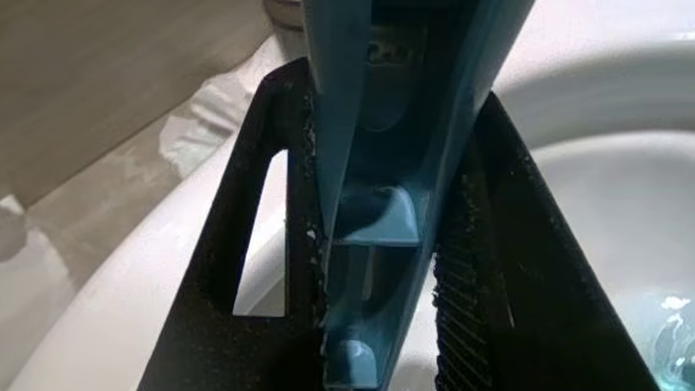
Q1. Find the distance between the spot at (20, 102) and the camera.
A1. 65.9 centimeters.

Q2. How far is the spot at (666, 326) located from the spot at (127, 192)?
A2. 53.0 centimeters.

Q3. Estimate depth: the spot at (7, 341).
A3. 72.0 centimeters.

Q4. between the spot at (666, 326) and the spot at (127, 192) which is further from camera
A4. The spot at (127, 192).

